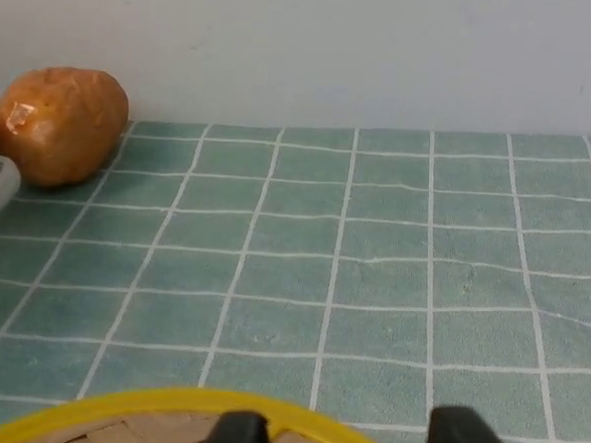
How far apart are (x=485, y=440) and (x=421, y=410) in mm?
255

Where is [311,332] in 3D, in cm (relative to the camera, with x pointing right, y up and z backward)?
(0.7, -4.8, -39.4)

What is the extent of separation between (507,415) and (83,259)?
0.216m

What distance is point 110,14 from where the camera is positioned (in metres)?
0.552

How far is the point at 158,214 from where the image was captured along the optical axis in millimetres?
482

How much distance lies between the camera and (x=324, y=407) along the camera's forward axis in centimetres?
35.4

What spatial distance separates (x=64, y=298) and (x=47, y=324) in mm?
20

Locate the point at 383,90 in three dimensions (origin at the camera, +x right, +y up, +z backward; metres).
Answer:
(0.053, 0.079, -0.552)

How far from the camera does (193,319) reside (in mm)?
402

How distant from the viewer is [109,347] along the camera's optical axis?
0.387m

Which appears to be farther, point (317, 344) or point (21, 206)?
point (21, 206)

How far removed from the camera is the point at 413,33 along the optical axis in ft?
1.738

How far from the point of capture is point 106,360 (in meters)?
0.380

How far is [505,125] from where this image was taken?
554 millimetres

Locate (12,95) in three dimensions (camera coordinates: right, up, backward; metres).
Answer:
(-0.150, 0.067, -0.491)

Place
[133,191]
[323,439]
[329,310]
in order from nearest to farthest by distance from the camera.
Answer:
[323,439]
[329,310]
[133,191]

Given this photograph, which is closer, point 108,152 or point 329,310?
point 329,310

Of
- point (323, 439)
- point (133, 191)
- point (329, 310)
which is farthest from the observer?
point (133, 191)

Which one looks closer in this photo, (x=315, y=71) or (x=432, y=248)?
(x=432, y=248)

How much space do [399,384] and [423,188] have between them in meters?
0.162

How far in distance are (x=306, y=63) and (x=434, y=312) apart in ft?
0.678

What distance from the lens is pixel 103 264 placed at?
0.442 meters

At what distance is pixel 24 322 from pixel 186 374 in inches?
3.24
